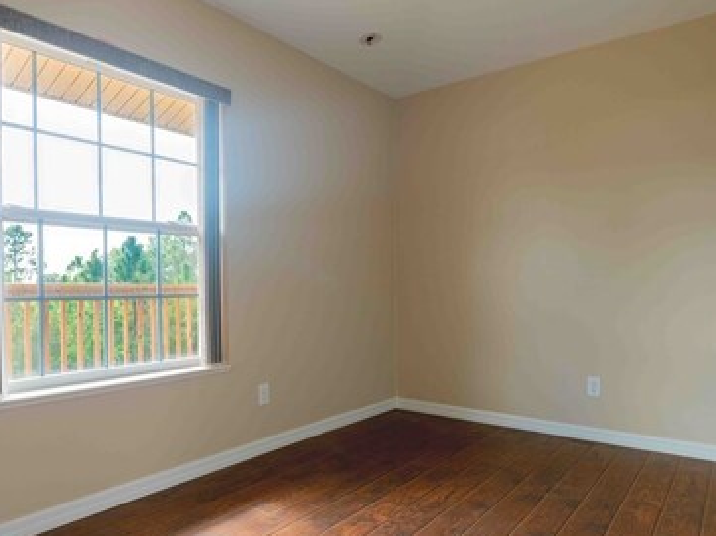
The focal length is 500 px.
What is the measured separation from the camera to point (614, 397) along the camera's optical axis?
3169 millimetres

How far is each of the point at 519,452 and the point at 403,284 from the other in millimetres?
1621

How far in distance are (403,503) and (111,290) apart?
1746 millimetres

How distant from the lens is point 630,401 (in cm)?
312

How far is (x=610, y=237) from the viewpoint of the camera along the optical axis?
3207 mm

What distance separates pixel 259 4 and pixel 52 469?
2543mm

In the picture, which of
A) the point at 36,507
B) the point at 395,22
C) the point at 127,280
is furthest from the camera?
the point at 395,22

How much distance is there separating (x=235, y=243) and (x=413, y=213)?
66.2 inches

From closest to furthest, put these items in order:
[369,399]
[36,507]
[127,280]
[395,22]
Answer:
[36,507]
[127,280]
[395,22]
[369,399]

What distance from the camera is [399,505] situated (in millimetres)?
2335

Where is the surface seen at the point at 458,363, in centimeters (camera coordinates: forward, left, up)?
(384, -77, -74)

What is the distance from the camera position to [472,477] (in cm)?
265

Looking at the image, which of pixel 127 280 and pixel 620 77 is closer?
pixel 127 280

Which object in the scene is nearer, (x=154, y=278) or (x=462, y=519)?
(x=462, y=519)

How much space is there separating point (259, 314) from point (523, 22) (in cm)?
233

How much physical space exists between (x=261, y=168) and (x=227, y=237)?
0.50 meters

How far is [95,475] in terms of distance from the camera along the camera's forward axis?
7.43 feet

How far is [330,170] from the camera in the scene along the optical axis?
11.9 ft

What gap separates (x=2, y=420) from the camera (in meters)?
2.00

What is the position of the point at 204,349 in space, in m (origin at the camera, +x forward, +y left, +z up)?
(2.82, 0.87, -0.47)

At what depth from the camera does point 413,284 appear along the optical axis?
13.5 ft

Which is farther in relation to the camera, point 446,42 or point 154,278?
point 446,42

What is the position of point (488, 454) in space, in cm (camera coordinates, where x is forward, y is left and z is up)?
(301, -79, -113)
